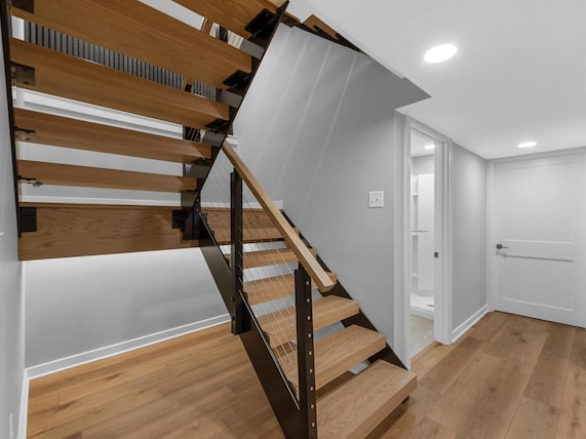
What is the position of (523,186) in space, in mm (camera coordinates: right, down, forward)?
(2949, -425, 3669)

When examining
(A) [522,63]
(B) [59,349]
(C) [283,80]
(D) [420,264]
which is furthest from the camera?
(D) [420,264]

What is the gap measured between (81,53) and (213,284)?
282 centimetres

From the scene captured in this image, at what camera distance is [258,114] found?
384 centimetres

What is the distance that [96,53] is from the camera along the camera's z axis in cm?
307

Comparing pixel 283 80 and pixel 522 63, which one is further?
pixel 283 80

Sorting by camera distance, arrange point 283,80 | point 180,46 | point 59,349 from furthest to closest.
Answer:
point 283,80 → point 59,349 → point 180,46

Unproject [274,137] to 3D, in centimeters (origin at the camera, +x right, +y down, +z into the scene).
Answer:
(-22, -98, 351)

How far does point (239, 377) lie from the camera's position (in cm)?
238

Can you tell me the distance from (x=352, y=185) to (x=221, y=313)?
2336 mm

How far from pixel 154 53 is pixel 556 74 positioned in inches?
87.8

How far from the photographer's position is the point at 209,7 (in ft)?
3.91

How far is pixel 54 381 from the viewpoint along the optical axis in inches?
94.8

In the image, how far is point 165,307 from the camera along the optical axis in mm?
3236

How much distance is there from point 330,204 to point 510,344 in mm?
2310

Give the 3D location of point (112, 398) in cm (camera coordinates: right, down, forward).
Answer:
(-132, 131, 215)

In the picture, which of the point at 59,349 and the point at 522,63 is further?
the point at 59,349

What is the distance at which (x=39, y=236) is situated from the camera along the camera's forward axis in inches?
73.1

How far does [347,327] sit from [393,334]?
407 mm

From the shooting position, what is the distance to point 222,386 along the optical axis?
226cm

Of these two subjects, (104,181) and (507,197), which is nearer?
(104,181)

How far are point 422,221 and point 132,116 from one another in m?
4.02

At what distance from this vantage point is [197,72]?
1464mm
